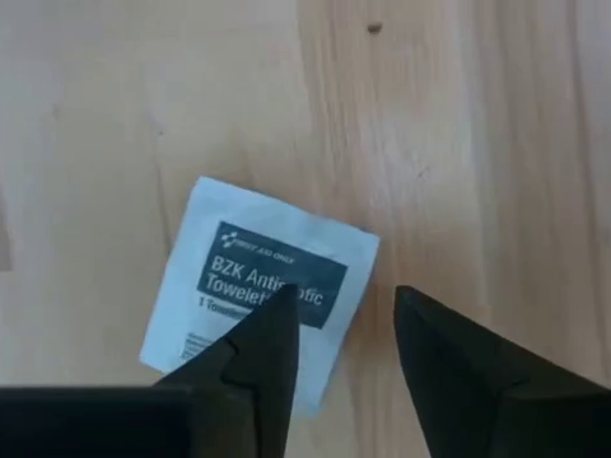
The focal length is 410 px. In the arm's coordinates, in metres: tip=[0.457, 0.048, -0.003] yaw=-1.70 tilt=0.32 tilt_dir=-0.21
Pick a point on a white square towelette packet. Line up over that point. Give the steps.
White square towelette packet: pixel (264, 275)
Going straight down, the gripper lands at: (345, 294)
Gap right in the picture ≈ -0.023 m
Gap up in the picture ≈ 0.005 m
Picture right, in the arm's axes = (cos(yaw), sin(yaw)) = (cos(-1.70), sin(-1.70)) = (-0.129, -0.992)
Picture up, in the arm's axes = (-sin(yaw), cos(yaw)) = (0.992, -0.129)
Move = gap right × picture right + gap up × picture up = -0.023 × (-0.129, -0.992) + 0.005 × (0.992, -0.129) = (0.008, 0.022) m
New position = tip + move = (0.457, 0.048) + (0.008, 0.022) = (0.465, 0.070) m
Length of the move = √(0.008² + 0.022²) = 0.023 m
Lined up before moving (within 0.02 m)? 0.023 ≥ 0.02, so no
